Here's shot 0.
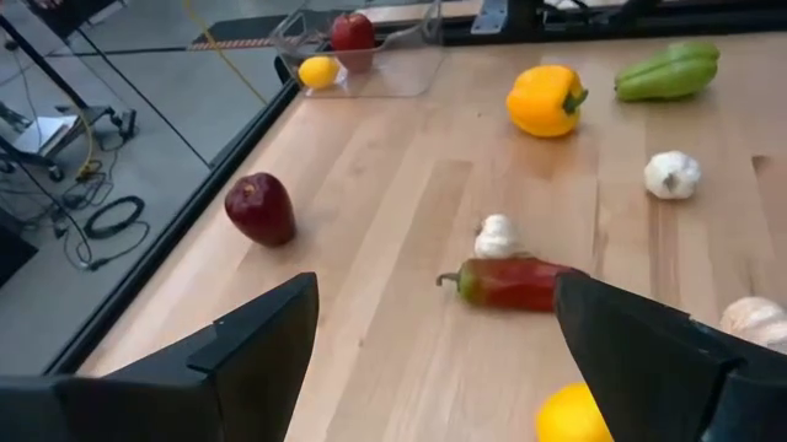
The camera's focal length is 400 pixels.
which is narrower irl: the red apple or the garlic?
The garlic

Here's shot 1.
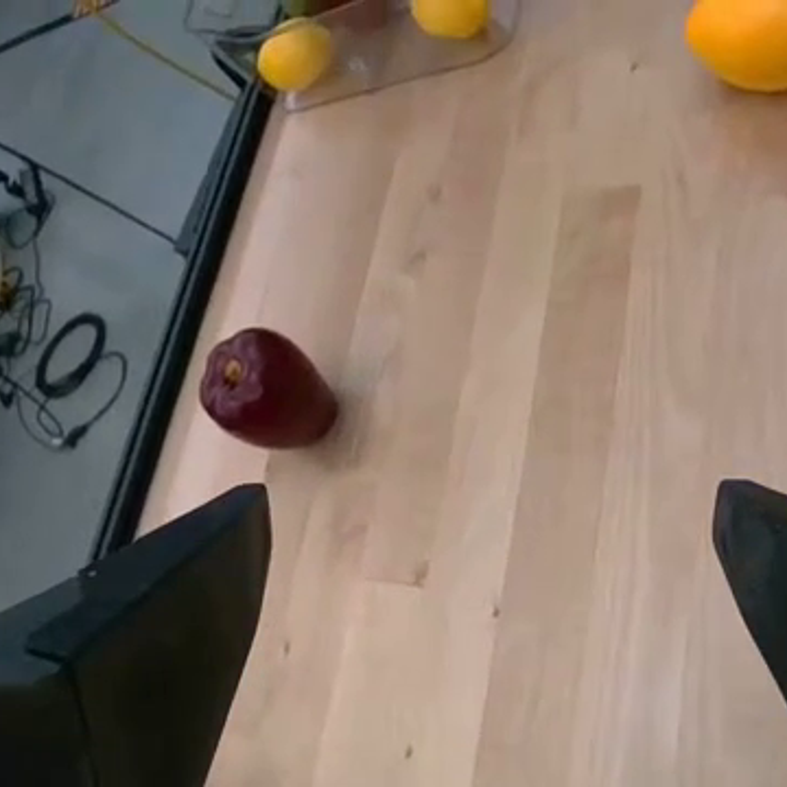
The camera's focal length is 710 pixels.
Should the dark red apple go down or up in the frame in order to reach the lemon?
Up

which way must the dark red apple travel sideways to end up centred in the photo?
Right

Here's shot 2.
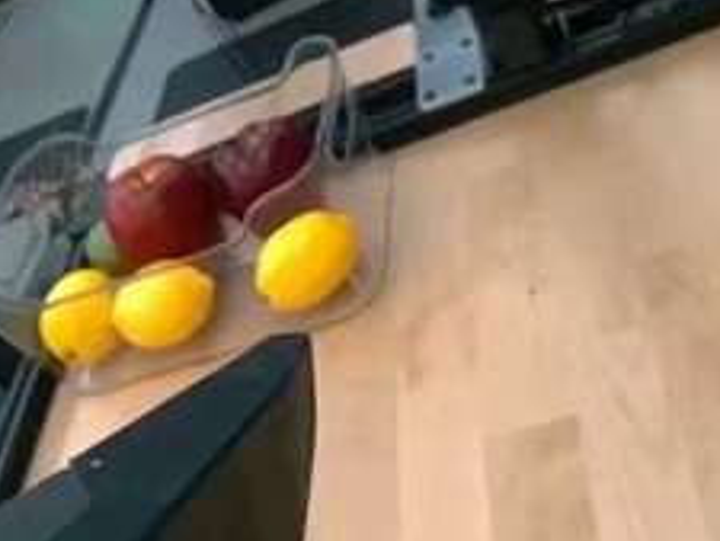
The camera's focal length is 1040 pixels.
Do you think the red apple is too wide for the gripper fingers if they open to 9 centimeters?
No

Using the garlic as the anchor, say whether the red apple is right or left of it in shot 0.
Left

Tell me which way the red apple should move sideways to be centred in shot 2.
Right

